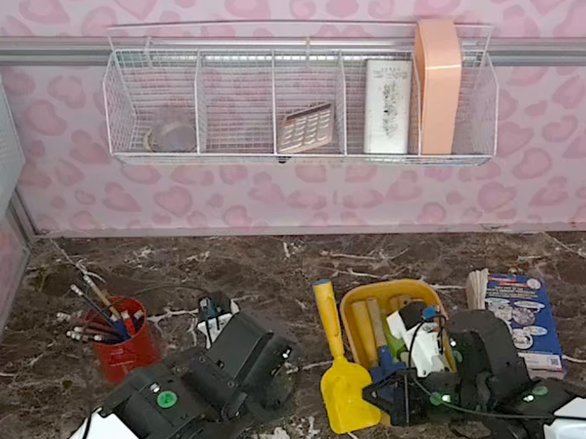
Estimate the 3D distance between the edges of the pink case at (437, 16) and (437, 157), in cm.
18.7
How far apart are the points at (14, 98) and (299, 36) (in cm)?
48.5
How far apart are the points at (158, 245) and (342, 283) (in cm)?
36.1
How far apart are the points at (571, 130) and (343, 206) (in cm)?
42.1
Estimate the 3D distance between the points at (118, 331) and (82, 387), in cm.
11.9
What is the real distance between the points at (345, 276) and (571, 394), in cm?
57.6
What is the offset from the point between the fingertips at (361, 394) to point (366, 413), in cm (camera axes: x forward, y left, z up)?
0.2, -0.6, -2.6
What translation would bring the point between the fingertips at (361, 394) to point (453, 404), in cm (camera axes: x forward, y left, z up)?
-10.9, -9.5, 0.7
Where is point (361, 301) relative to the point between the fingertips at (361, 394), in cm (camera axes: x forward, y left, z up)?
20.4, -1.9, 11.7
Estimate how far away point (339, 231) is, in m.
1.244
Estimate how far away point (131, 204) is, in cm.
122.5
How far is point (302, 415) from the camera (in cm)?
98.5
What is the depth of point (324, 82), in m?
1.038
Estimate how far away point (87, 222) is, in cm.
126.6
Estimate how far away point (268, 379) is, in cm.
57.3
